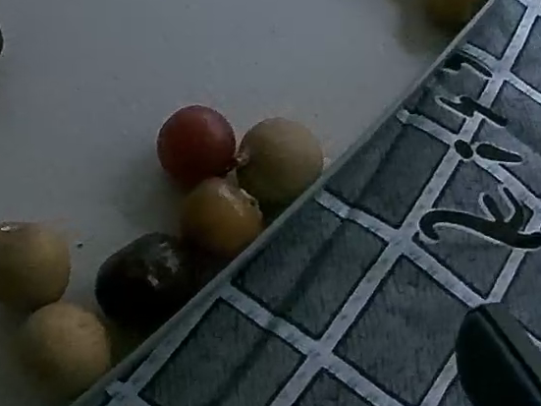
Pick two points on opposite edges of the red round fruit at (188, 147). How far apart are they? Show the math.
Actual size: about 2.3 cm
Endpoints: (159, 159), (234, 130)
Size in pixels = sqrt((234 - 159)^2 + (159 - 130)^2) = 80 px
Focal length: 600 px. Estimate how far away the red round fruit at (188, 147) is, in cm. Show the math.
Depth = focal length * actual size / size in pixels = 600 * 2.3 / 80 = 17.2 cm
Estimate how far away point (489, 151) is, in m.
0.193
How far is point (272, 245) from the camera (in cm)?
18.0
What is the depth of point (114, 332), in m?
0.159
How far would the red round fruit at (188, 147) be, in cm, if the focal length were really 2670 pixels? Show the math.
Depth = focal length * actual size / size in pixels = 2670 * 2.3 / 80 = 76.8 cm
